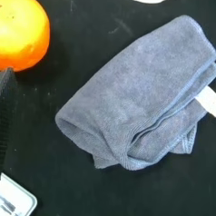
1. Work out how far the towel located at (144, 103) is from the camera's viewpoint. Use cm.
The depth is 28.8 centimetres.
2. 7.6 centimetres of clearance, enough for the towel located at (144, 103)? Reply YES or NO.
NO.
